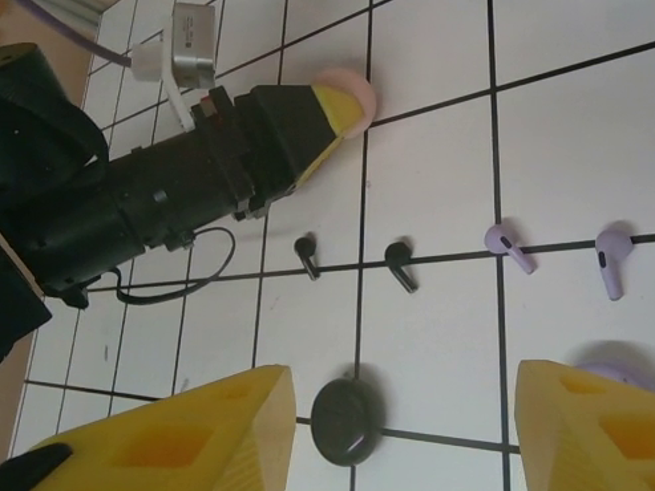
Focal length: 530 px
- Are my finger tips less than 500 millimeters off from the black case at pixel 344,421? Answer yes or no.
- yes
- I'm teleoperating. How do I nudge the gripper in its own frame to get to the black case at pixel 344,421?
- 31 millimeters left, 181 millimeters down, 146 millimeters forward
